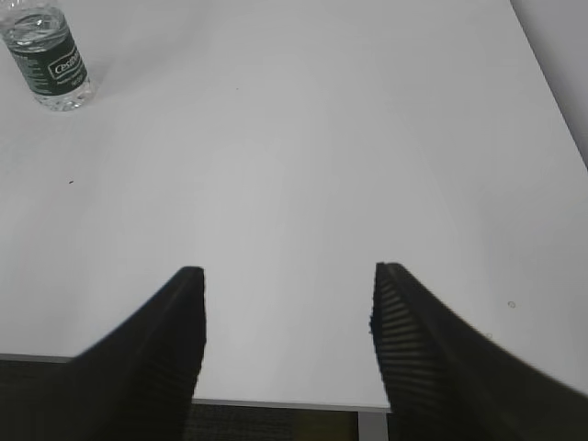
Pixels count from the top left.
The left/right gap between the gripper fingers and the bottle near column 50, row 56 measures 23cm left.
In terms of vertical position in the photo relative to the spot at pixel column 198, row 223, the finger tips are further down.
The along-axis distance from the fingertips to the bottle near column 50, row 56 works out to 37cm.
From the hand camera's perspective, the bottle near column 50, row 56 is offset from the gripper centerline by 2cm up.
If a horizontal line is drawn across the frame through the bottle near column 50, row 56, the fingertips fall below it.
